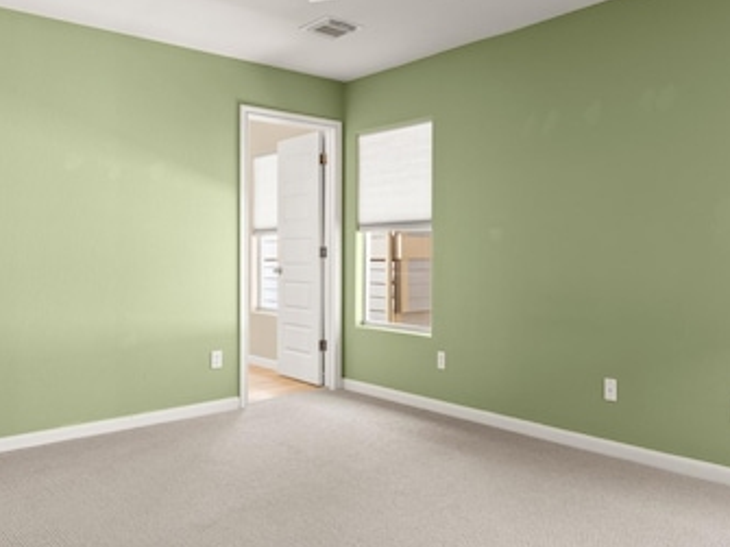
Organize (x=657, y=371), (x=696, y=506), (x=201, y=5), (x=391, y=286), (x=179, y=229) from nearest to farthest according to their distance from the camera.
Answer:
(x=696, y=506), (x=657, y=371), (x=201, y=5), (x=179, y=229), (x=391, y=286)

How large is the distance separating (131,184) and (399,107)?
2023 millimetres

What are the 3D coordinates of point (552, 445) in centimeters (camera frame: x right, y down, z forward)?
(118, 107, 397)

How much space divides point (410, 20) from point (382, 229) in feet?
6.13

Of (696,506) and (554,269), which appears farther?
(554,269)

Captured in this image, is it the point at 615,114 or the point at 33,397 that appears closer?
the point at 615,114

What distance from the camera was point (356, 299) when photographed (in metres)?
5.74

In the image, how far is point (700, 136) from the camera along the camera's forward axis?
10.4ft

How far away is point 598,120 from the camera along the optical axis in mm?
3694

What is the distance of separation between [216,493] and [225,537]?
1.84ft

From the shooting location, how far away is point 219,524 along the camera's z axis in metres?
3.09

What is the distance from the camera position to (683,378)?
330cm

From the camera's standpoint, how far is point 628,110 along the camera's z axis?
3519mm

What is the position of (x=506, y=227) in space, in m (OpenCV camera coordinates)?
(0.98, -0.31, 4.34)

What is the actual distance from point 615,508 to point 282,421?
2.55 m

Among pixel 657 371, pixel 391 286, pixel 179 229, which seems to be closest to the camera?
pixel 657 371

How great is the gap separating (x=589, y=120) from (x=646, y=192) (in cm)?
60

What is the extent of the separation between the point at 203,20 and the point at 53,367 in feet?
7.85

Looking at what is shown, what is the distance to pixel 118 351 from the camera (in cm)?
482

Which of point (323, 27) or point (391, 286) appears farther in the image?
point (391, 286)

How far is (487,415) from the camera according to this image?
178 inches

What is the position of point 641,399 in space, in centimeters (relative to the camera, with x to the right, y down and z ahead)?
(156, 72, 350)

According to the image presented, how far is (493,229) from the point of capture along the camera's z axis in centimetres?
445
